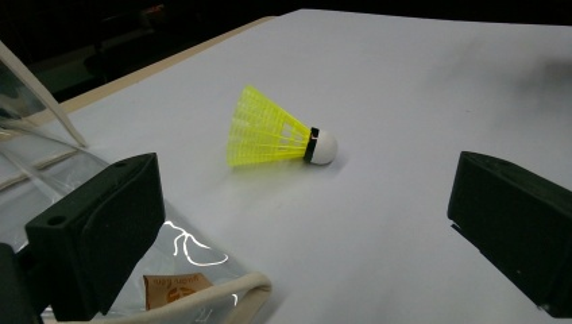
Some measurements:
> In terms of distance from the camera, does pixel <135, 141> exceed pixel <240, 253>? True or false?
True.
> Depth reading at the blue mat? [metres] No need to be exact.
Not in this picture.
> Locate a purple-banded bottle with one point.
Purple-banded bottle not visible.
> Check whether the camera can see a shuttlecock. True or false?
True.
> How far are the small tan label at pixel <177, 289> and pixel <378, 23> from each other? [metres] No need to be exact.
About 0.51 m.
